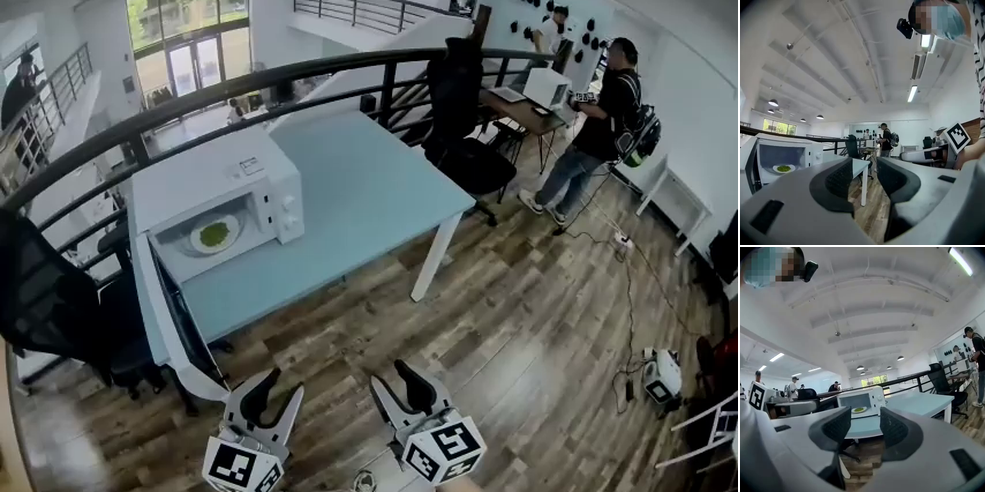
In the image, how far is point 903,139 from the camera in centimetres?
398.2

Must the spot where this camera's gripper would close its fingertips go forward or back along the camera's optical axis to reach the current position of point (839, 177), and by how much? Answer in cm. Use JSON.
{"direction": "back", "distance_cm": 4.5}

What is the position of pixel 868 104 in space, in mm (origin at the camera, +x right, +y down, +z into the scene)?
(470, -1330, 5218)

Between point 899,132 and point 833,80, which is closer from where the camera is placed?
point 833,80

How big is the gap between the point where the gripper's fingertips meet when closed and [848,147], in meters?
1.797

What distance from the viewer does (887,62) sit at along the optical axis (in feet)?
6.900

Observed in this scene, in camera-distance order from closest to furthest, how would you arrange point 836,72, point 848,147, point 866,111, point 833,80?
point 848,147 → point 836,72 → point 833,80 → point 866,111

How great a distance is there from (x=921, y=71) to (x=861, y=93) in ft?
10.619

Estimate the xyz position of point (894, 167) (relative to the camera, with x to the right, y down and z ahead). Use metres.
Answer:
(0.032, 0.047, 0.064)

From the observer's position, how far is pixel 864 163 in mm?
853

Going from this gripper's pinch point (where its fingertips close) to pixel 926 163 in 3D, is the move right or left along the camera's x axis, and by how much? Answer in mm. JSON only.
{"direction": "right", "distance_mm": 136}

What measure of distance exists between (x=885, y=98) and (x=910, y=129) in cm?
251.6

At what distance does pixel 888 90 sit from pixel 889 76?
103.1 cm

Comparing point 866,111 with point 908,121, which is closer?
point 908,121

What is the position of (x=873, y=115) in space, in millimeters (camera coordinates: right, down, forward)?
(745, -484, 4951)

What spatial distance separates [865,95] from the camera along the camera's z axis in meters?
4.387

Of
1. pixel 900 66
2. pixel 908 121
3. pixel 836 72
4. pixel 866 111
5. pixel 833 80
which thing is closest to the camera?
pixel 900 66

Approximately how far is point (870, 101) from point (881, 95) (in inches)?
49.97

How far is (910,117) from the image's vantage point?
404.1cm

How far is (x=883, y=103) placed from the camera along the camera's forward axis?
4892 millimetres

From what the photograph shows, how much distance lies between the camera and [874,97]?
14.942 ft

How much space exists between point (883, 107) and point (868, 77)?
8.001 ft

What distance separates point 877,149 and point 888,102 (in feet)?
11.754

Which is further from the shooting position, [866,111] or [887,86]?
[866,111]

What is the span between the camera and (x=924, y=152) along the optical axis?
0.130 meters

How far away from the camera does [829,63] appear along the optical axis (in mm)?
2210

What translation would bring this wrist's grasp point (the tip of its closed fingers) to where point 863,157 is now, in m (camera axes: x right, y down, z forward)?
(0.000, 0.999, 1.920)
